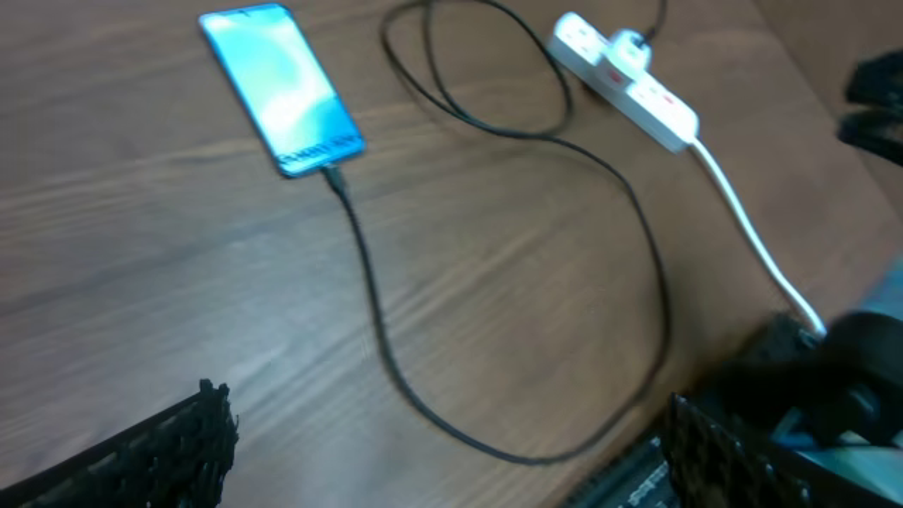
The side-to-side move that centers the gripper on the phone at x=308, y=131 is 118 millimetres to the left.
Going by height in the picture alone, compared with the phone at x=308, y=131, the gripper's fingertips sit lower.
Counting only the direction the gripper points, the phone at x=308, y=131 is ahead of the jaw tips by 309 millimetres.
